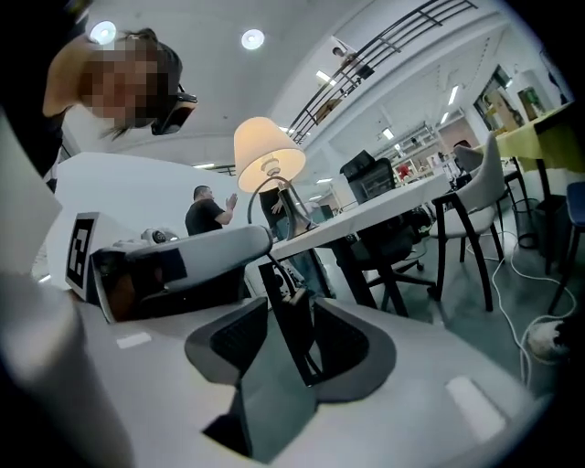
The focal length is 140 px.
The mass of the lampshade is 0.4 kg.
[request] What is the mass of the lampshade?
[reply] 0.4 kg
[request] Pixel (316, 162) and pixel (189, 159): which of them is farther from the lens? Reply in plain English.
[reply] Pixel (189, 159) lies farther out.
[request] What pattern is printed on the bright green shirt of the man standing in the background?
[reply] The man in the background is wearing a dark shirt, not a bright green one.
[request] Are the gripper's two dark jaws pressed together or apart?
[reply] The two dark jaws are apart, with a gap between them.
[request] what depth is pixel (292, 118) at
Reply in plain English.
[reply] It's about 14.6 feet away.
[request] depth from camera for pixel (279, 142)
Reply in plain English.
[reply] Estimated at 1.0 feet.
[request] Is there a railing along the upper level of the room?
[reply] Yes, there is.
[request] What's the depth to the spot near (267, 151)? Reply in plain English.
[reply] Roughly 0.9 feet.
